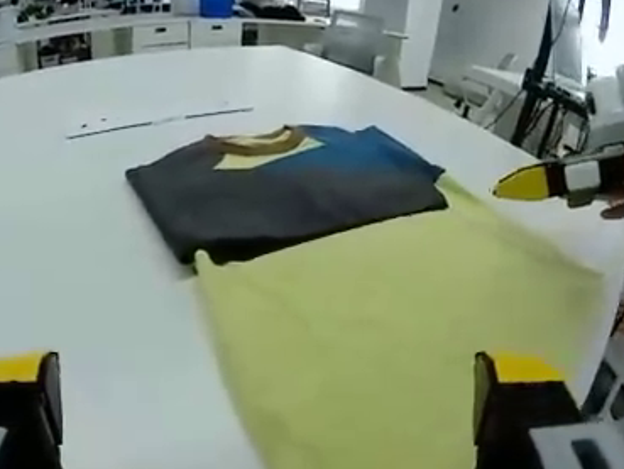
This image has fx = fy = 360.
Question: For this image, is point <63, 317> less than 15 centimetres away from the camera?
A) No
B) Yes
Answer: A

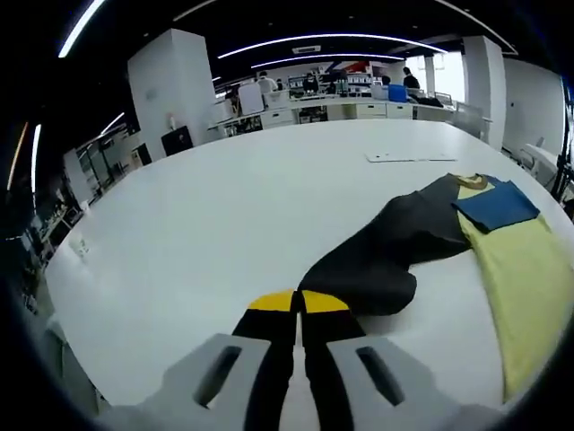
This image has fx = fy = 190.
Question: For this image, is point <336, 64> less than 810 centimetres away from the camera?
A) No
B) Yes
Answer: B

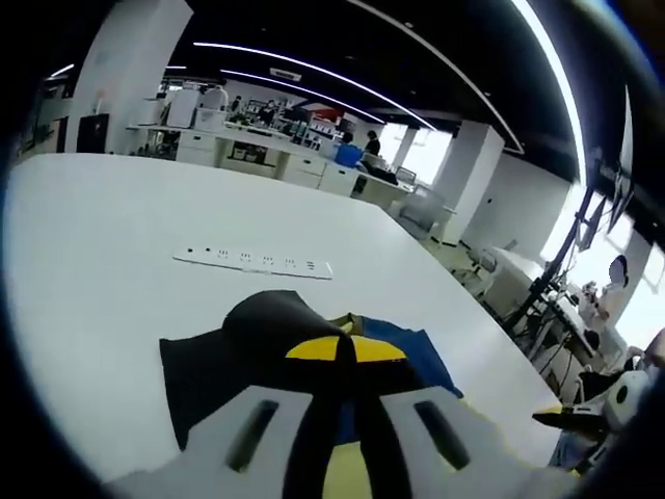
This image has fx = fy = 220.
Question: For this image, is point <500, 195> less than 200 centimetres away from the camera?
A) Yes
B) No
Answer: B

